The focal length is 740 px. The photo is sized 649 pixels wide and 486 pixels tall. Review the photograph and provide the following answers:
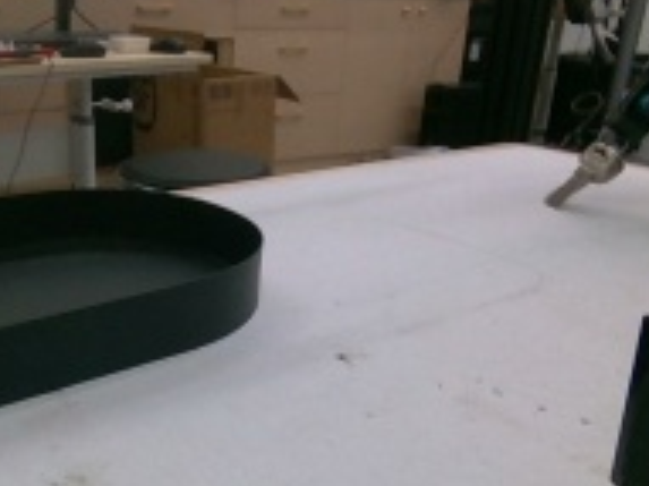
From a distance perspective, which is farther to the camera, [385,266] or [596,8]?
[596,8]

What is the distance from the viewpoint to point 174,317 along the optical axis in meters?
0.282

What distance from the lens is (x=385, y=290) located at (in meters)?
0.377

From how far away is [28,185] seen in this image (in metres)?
2.002

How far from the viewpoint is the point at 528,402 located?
0.283m

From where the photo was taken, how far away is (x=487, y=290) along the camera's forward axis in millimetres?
390

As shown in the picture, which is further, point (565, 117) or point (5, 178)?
point (565, 117)

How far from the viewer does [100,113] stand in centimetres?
240.6

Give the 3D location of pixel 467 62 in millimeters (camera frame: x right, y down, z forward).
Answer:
(660, -859, 3812)

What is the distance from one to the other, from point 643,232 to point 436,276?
186 millimetres

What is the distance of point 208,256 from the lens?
392mm

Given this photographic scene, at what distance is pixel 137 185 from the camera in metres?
1.391

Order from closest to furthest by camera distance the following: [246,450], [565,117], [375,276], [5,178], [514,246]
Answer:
[246,450]
[375,276]
[514,246]
[5,178]
[565,117]

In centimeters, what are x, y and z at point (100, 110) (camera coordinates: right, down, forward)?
(-72.9, -43.2, 234.8)

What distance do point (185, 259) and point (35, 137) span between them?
1783 mm

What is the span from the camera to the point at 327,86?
330.3 cm

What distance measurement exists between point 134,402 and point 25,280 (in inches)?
5.24

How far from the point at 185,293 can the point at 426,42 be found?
3.486m

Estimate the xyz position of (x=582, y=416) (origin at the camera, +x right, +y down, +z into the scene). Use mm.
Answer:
(90, 62, 277)

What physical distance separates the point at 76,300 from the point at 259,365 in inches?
4.07

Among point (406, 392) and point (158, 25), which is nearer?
point (406, 392)

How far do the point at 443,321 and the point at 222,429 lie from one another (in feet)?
0.455

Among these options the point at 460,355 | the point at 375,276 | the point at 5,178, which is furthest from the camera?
the point at 5,178
